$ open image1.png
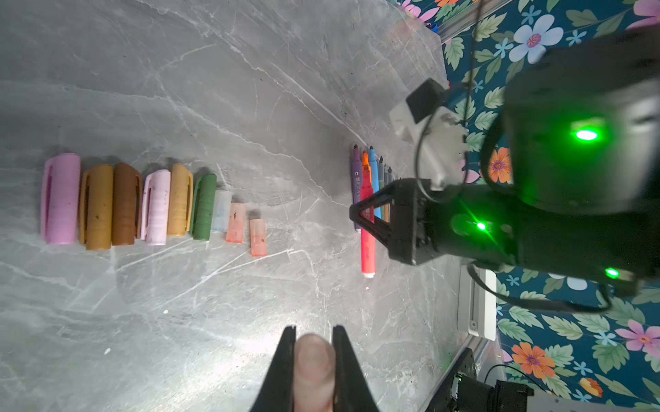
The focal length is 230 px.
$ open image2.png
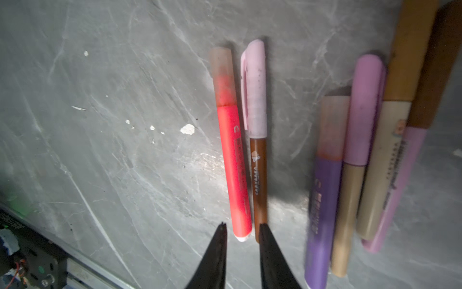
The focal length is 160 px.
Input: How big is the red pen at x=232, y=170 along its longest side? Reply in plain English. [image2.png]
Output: Roughly 13.5 centimetres at its longest.
